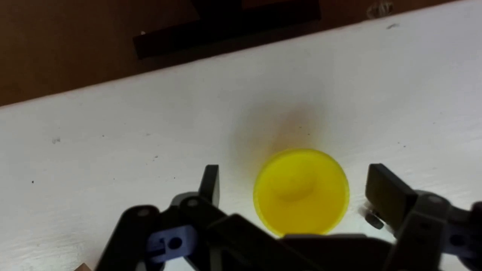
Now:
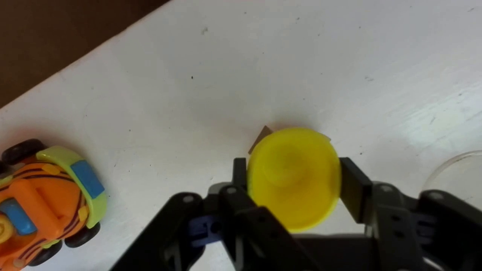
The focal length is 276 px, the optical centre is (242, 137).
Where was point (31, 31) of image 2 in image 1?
[2, 11]
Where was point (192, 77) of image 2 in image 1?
[27, 184]
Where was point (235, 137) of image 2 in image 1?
[61, 255]
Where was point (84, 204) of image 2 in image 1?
out of view
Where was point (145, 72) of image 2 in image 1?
out of view
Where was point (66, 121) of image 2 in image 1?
out of view
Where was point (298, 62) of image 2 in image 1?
[141, 200]
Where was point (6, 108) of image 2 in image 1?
out of view
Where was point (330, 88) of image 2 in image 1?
hidden
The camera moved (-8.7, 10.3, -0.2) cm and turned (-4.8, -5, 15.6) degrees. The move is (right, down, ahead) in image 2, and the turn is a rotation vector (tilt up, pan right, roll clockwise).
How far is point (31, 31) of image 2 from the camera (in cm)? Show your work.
Same point in image 1: (2, 11)
Lens distortion: small
With the camera's turn undone = (2, 11) rotated by (4.8, 5, -15.6) degrees = (9, 57)
Shift in y = 57 − 31 = 26 px
Pixels from centre = 57 − 137 = -80 px
Depth = (focal length × move down − pixels from centre × move ahead) ÷ shift = (276 × 10.3 − (-80) × (-0.2)) ÷ 26 = (2842.8 − 16) ÷ 26 = 2826.8 ÷ 26 = 108.7 cm
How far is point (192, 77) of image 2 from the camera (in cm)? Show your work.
Same point in image 1: (27, 184)
Lens distortion: small
With the camera's turn undone = (27, 184) rotated by (4.8, 5, -15.6) degrees = (82, 207)
Shift in y = 207 − 77 = 130 px
Pixels from centre = 207 − 137 = 70 px
Depth = (focal length × move down − pixels from centre × move ahead) ÷ shift = (276 × 10.3 − 70 × (-0.2)) ÷ 130 = (2842.8 − (-14)) ÷ 130 = 2856.8 ÷ 130 = 22.0 cm
